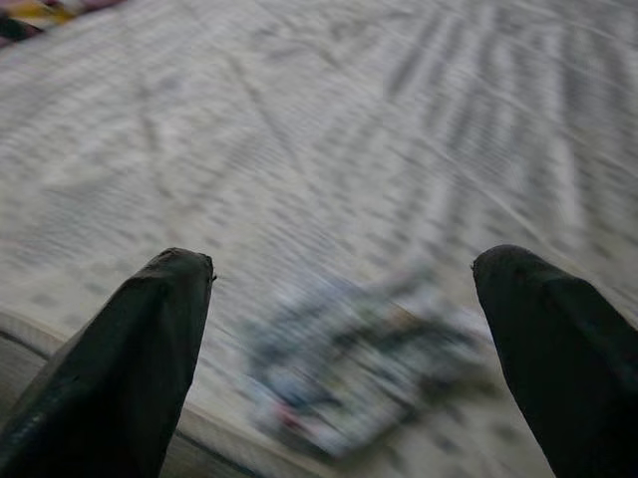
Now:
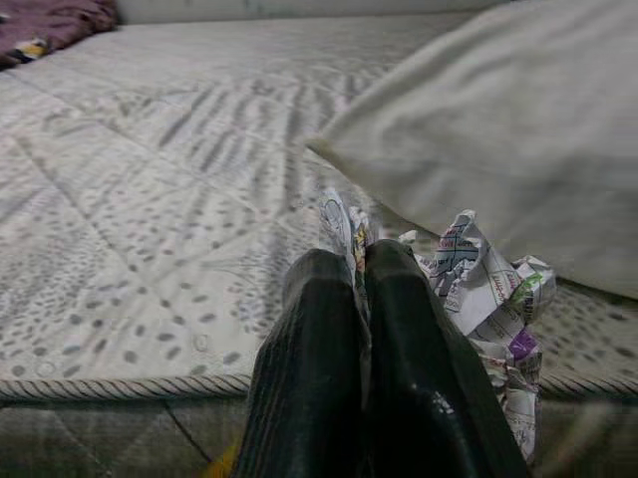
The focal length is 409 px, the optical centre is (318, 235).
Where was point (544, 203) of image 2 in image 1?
out of view
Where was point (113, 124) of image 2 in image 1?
[326, 53]
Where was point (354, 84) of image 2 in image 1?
out of view
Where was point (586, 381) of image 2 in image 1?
out of view
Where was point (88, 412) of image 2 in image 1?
out of view
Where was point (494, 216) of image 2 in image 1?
out of view
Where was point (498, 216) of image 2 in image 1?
out of view
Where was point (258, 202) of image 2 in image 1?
[547, 224]
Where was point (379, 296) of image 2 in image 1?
on the gripper
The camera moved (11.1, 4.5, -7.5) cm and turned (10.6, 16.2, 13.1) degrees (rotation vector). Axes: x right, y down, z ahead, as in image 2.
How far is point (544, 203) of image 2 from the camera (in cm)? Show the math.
Same point in image 1: out of view, so can't triangulate
Depth ≈ 21.3 cm
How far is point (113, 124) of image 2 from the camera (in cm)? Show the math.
Same point in image 1: (326, 53)
Lens distortion: small
With the camera's turn undone = (326, 53) rotated by (-10.6, -16.2, -13.1) degrees = (179, 147)
Parallax in x = 179 − 113 = 66 px
Pixels from centre = 179 − 318 = -139 px
Depth = (focal length × move right − pixels from centre × move ahead) ÷ parallax = (409 × 11.1 − (-139) × (-7.5)) ÷ 66 = (4539.9 − 1042.5) ÷ 66 = 3497.4 ÷ 66 = 53.0 cm
